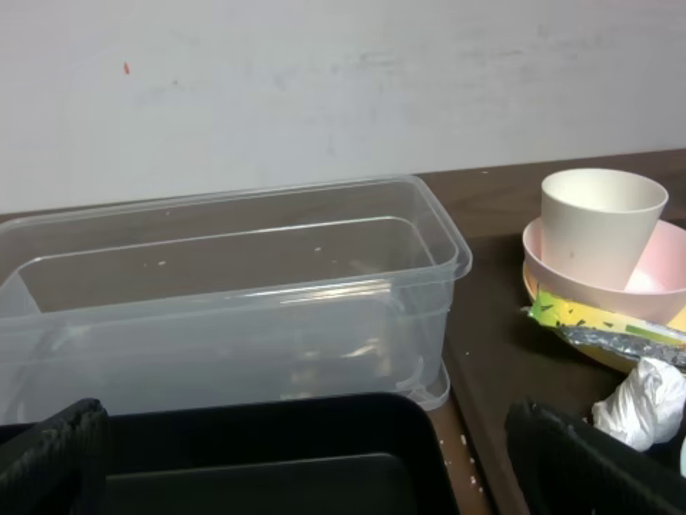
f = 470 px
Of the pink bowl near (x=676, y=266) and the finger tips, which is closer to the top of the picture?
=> the pink bowl near (x=676, y=266)
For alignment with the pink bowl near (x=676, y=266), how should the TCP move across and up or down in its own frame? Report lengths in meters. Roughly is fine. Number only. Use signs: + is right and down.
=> 0.26, 0.08
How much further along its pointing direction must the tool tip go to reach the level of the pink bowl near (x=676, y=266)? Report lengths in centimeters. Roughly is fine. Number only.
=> 22
